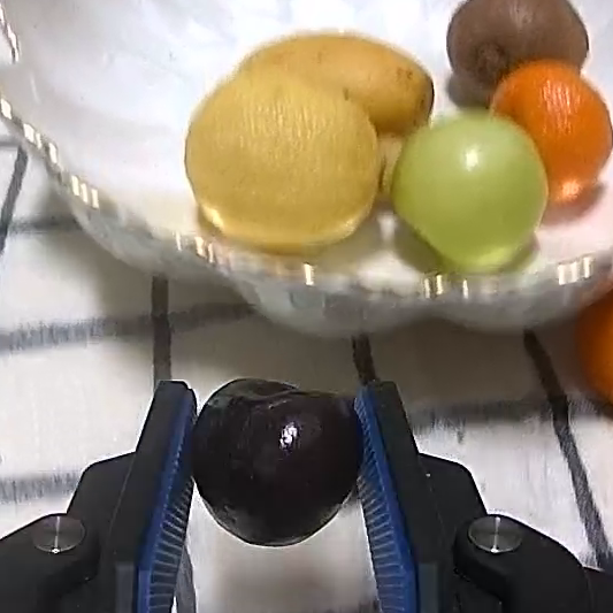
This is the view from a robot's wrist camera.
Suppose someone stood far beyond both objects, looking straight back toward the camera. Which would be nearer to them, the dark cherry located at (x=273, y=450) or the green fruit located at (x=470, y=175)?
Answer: The green fruit
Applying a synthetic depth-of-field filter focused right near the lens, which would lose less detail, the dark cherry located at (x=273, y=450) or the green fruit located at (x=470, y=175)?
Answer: The dark cherry
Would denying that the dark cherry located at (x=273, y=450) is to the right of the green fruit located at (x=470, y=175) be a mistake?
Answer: No
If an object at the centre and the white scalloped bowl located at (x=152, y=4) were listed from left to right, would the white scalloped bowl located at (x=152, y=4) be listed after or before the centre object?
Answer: Before
